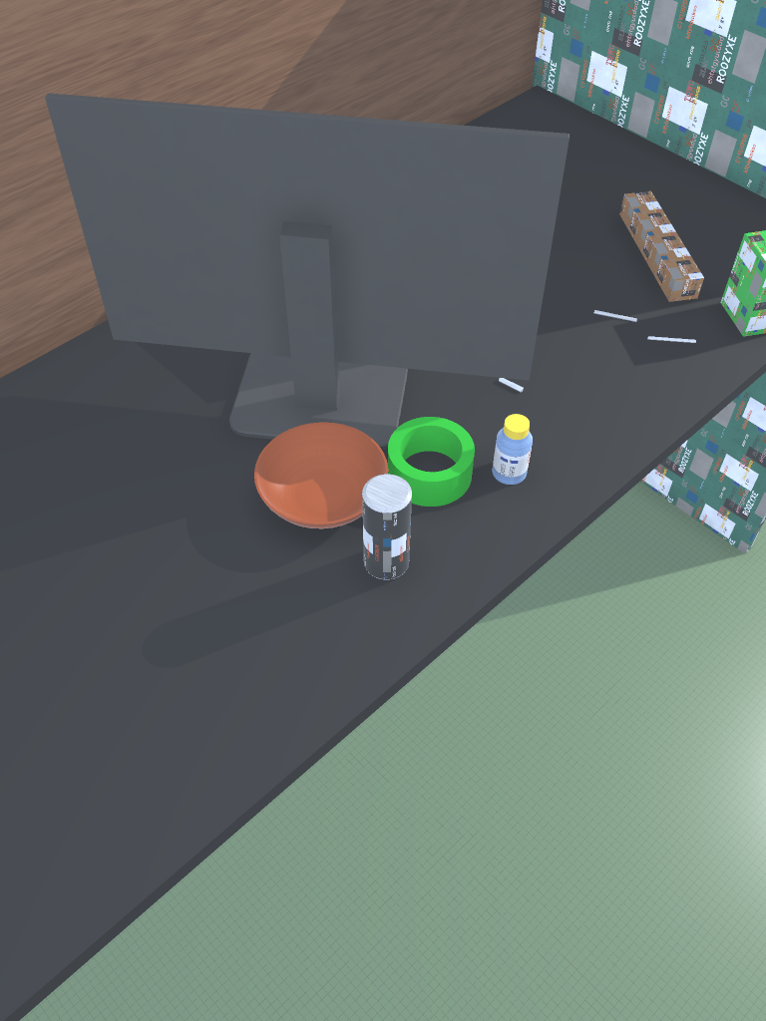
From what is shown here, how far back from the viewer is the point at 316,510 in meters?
1.19

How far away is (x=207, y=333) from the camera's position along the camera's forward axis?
4.099 feet

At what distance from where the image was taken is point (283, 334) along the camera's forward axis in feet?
4.04

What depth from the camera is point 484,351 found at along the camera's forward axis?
1209 millimetres

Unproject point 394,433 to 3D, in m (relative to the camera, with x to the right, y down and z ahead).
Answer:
(0.014, -0.096, 1.214)

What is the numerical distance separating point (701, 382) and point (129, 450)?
77.0 centimetres

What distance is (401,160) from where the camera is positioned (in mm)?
1018

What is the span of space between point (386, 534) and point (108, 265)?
48.0 centimetres

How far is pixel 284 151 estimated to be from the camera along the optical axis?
102.9cm

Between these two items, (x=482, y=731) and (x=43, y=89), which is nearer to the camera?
(x=43, y=89)

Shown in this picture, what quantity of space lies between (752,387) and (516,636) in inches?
25.95

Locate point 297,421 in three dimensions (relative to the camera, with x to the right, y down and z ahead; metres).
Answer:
(-0.111, -0.116, 1.278)

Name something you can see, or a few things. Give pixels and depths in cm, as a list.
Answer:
- bowl (318, 474): 123.0 cm

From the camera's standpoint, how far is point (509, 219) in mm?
1057

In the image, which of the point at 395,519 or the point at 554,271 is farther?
the point at 554,271

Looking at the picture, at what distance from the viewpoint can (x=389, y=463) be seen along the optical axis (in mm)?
1199

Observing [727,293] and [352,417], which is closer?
[352,417]

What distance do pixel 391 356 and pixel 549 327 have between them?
291 millimetres
